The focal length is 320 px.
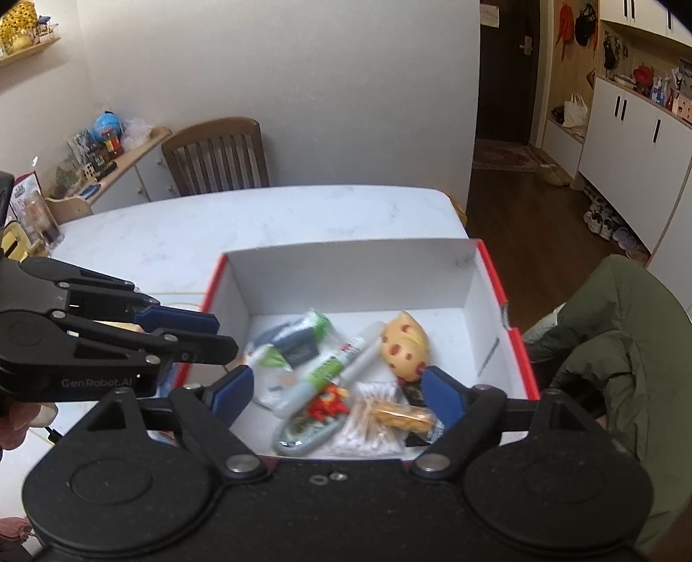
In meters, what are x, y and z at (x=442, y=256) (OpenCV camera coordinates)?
(0.109, -0.043, 0.332)

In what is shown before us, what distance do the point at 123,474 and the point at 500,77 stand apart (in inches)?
123.35

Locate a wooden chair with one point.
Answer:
(216,156)

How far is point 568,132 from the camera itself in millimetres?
1855

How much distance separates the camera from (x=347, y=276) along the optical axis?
36.0cm

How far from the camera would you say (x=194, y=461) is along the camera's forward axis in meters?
0.053

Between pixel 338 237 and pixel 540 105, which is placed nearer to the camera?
pixel 338 237

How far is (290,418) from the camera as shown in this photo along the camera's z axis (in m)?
0.299

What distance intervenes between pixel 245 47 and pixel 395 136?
700mm

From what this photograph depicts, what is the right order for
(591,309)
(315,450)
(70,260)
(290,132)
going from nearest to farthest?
(315,450), (591,309), (70,260), (290,132)

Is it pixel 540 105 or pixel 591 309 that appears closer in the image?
pixel 591 309

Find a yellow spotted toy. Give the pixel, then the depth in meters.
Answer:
(406,341), 0.302 meters

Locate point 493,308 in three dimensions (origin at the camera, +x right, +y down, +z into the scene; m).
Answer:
(0.142, 0.012, 0.277)

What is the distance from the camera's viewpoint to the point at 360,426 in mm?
281

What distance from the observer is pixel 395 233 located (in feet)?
1.659

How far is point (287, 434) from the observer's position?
0.289m

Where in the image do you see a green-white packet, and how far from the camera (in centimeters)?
[302, 333], 32.7 centimeters

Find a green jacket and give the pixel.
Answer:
[623, 346]

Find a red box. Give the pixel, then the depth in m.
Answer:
[488, 263], 0.289 m

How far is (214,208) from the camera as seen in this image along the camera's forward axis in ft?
2.051

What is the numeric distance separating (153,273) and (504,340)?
1.785 feet

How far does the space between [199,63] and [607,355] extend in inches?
59.29
